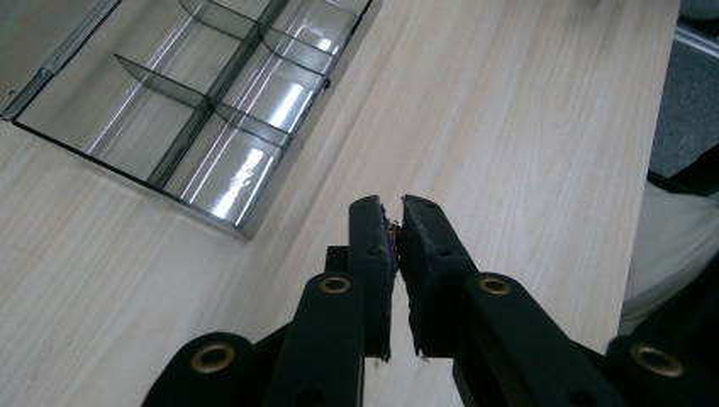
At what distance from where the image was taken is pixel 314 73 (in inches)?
9.66

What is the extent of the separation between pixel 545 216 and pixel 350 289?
0.670 ft

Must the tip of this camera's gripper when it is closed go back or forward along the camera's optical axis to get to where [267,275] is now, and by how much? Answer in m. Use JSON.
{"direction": "forward", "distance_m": 0.093}

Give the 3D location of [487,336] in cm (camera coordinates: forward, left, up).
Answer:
(6.2, -2.1, -2.2)

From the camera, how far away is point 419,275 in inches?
3.25

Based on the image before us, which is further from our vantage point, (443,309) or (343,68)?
(343,68)

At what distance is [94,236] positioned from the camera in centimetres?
20.3

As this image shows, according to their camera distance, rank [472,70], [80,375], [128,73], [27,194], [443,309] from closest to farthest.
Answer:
[443,309], [80,375], [27,194], [128,73], [472,70]

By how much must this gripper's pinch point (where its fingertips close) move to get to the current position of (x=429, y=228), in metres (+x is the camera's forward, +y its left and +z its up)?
(-0.025, -0.007, 0.002)

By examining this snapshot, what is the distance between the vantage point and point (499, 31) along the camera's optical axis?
0.276 metres

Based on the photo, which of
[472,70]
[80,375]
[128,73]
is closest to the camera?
[80,375]

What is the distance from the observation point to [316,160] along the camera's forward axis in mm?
230

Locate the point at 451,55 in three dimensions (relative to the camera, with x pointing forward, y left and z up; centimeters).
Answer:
(26.5, -6.6, 10.7)

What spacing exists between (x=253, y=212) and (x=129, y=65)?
115mm

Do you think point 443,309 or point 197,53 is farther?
point 197,53

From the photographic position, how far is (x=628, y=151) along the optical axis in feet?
0.842

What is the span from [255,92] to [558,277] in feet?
0.732

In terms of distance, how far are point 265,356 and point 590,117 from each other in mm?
284

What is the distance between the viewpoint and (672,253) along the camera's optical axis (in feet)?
1.042

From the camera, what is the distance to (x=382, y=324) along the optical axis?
8.1cm

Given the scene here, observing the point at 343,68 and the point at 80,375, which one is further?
the point at 343,68

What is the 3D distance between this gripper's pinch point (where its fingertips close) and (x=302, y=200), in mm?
117

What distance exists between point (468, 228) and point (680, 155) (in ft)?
3.729

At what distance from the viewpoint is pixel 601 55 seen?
0.917 feet

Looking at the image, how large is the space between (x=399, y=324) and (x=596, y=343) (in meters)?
0.118

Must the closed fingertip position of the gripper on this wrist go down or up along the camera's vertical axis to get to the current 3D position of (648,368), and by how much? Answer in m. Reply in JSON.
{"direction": "down", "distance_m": 0.017}

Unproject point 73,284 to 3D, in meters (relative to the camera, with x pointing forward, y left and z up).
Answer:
(0.195, 0.153, -0.043)
